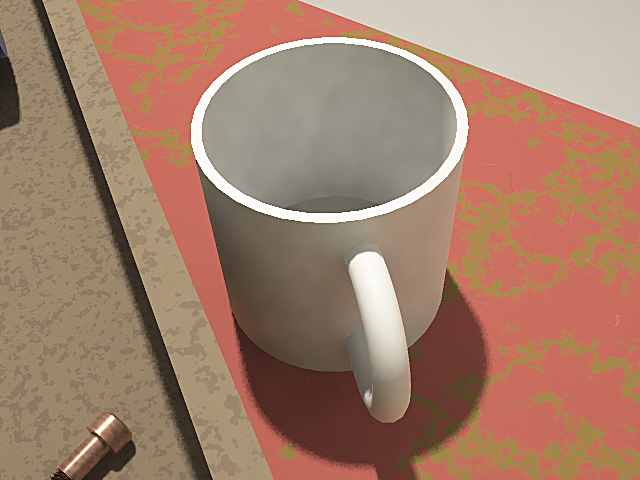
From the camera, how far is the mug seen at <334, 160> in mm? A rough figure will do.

around 267 mm

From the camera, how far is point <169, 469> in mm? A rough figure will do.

around 215 mm

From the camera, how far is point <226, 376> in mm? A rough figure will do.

around 153 mm

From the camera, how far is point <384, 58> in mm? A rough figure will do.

around 226 mm

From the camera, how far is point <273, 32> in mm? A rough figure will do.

around 362 mm

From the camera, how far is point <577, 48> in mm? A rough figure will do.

around 1618 mm

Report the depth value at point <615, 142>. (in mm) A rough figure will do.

around 302 mm

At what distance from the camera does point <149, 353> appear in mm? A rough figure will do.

around 241 mm

